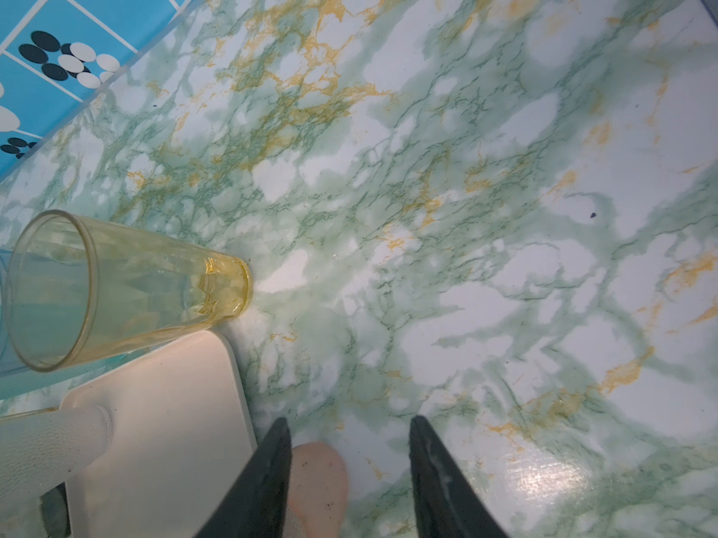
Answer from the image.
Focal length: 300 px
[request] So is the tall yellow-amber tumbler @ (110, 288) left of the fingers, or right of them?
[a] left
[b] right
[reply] [a] left
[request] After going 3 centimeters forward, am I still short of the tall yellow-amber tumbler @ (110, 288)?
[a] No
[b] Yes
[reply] [b] Yes
